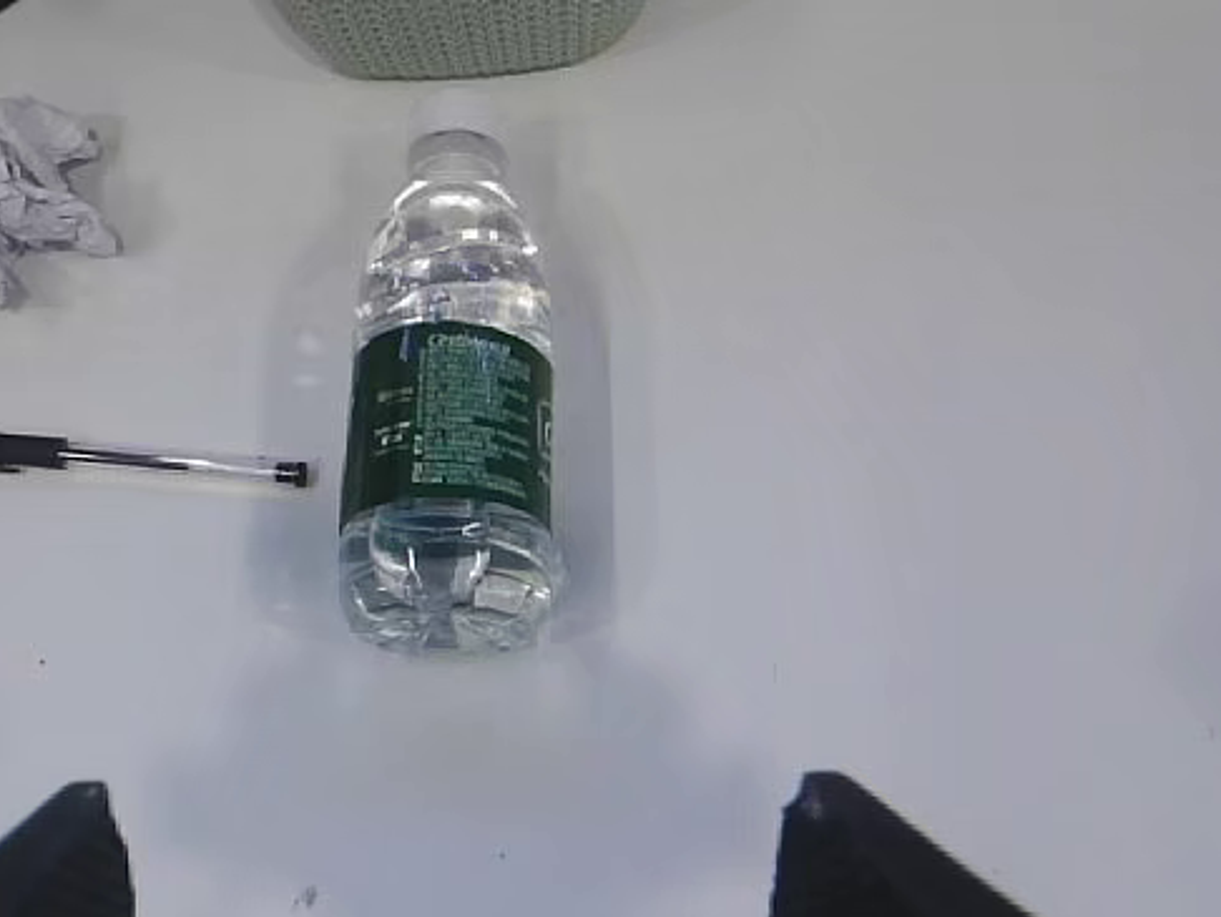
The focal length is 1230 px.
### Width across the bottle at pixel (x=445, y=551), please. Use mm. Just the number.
56

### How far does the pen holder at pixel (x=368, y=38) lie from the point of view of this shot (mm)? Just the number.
424

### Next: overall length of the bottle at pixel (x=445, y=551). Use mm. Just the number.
177

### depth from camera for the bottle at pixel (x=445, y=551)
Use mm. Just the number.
325

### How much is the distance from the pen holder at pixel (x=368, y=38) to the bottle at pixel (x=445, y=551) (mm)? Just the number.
203

